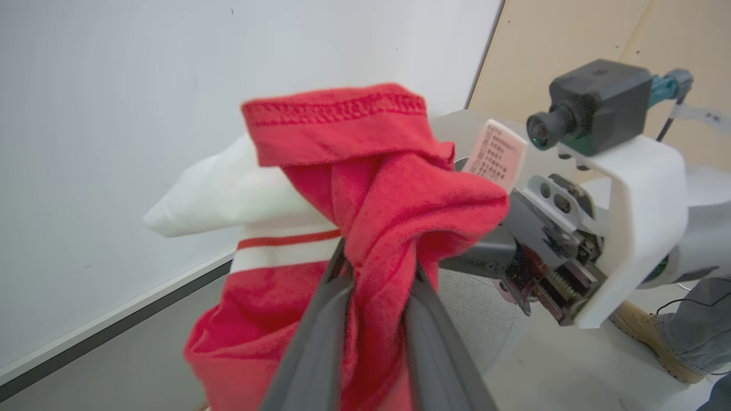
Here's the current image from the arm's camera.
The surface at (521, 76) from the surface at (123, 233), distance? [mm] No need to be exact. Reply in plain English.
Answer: Going straight from the surface at (521, 76) to the surface at (123, 233) covers 1619 millimetres.
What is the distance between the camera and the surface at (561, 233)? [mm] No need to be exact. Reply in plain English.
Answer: Looking through the camera, the surface at (561, 233) is about 136 millimetres away.
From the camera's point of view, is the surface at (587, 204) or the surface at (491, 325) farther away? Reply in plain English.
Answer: In this photo, of the surface at (491, 325) and the surface at (587, 204), the more distant one is the surface at (491, 325).
